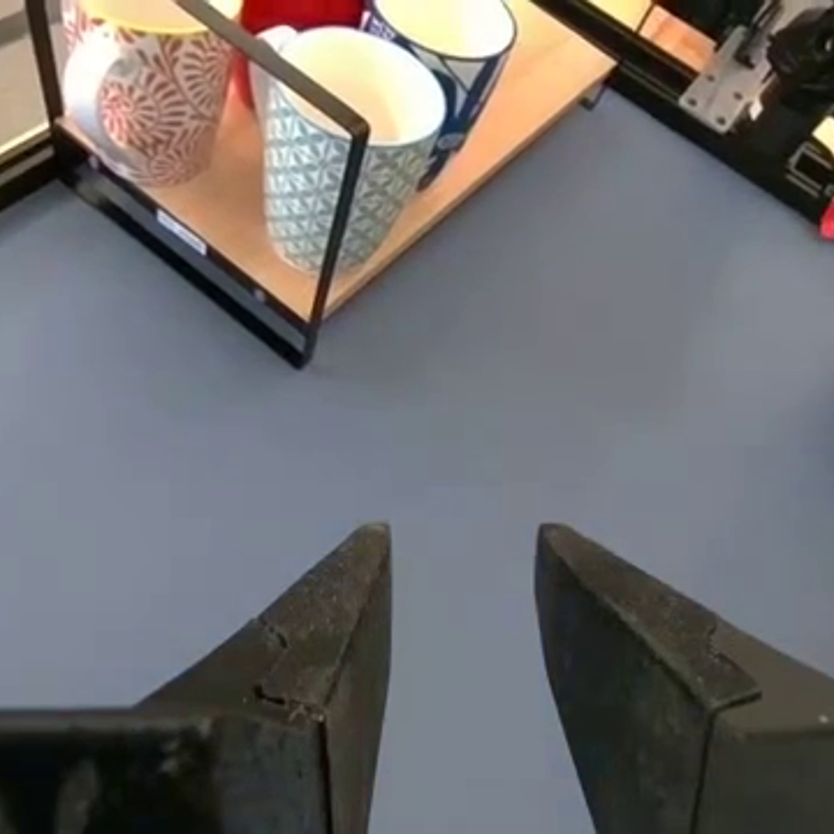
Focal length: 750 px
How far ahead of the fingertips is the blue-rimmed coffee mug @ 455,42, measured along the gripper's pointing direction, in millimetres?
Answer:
347
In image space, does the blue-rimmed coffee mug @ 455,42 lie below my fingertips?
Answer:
no
